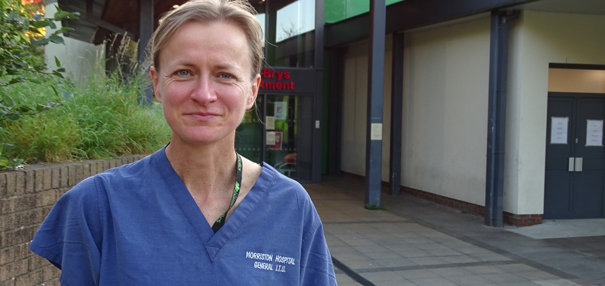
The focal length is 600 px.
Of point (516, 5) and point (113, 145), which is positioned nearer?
point (113, 145)

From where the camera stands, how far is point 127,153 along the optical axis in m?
5.86

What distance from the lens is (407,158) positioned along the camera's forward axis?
45.0 ft

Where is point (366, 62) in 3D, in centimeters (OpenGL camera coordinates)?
(170, 215, -1599)

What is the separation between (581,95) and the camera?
34.7 ft

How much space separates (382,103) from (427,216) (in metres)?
2.27

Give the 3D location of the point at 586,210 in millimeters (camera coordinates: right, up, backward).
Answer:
(5075, -1205, -10703)

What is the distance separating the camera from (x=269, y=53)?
15.5 m

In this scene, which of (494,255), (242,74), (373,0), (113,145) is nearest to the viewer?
(242,74)

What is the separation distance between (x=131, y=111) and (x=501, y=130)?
6420mm

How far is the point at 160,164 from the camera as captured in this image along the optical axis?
5.09 ft

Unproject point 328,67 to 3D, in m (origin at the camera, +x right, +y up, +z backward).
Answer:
(0.76, 2.22, -17.53)

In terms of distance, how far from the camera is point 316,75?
15.5 meters

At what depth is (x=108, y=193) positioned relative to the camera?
1444 mm

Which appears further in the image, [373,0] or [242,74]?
[373,0]

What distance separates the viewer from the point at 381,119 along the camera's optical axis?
1146 centimetres

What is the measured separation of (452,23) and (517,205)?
3.92 metres

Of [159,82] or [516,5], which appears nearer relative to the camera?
[159,82]

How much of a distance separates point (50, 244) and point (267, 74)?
13604mm

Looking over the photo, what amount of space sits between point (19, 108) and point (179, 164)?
3213 mm

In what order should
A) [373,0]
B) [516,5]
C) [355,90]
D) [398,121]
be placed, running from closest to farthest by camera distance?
[516,5]
[373,0]
[398,121]
[355,90]

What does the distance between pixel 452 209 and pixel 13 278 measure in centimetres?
938

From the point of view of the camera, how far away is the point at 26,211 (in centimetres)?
381
